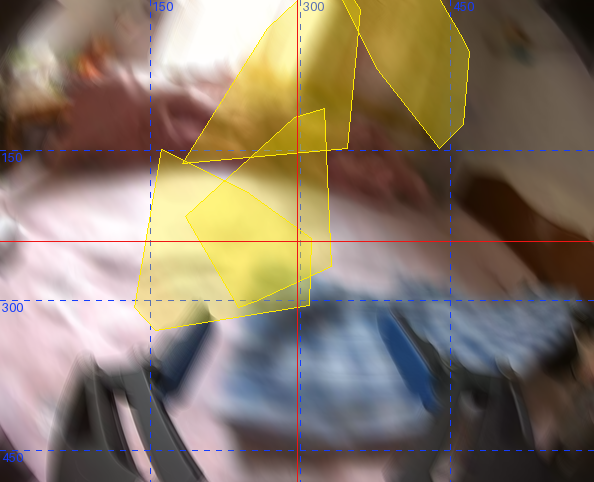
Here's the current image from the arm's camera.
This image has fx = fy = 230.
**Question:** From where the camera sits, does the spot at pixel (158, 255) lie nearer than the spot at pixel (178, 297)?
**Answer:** No

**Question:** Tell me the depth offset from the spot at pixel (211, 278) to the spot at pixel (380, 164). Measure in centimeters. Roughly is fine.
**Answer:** Something like 53 centimetres.

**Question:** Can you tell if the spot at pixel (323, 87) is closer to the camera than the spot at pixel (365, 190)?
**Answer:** No

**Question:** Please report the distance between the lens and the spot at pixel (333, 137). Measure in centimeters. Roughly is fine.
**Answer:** Depth: 73 centimetres.

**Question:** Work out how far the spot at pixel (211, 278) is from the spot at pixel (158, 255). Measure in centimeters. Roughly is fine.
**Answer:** 8 centimetres

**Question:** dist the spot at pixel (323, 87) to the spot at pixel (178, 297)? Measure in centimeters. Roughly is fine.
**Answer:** Around 127 centimetres, point to point.

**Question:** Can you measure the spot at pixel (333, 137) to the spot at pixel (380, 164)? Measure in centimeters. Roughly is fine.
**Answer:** It comes to 21 centimetres.

